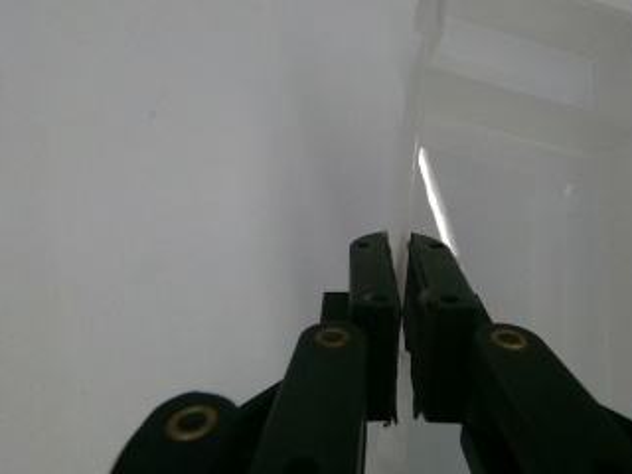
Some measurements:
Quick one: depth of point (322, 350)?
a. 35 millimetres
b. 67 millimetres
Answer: b
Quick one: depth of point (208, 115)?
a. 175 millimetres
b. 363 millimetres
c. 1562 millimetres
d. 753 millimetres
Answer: a
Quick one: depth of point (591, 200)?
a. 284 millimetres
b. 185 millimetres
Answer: b
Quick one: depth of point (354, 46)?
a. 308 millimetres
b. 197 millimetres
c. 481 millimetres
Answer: b
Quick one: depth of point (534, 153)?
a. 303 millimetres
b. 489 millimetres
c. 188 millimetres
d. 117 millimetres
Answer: c
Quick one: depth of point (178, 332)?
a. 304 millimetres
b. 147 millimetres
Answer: b
